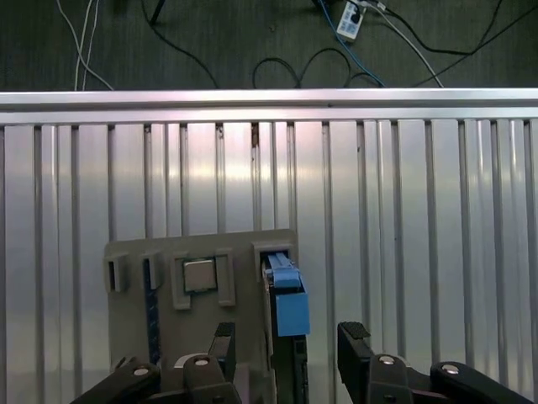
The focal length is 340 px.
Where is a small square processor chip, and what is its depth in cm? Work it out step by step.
Position in the image: (199, 274)
Endpoints: (198, 260), (200, 291)
Size in the image = √((200 − 198)² + (291 − 260)²) = 31 px
Real size ≈ 3.3 cm
Distance from the camera = focal length × real size / size in the image = 340 × 3.3 / 31 = 36.2 cm
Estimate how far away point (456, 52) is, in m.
1.271
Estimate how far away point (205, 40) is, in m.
1.220
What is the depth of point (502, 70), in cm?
127.8
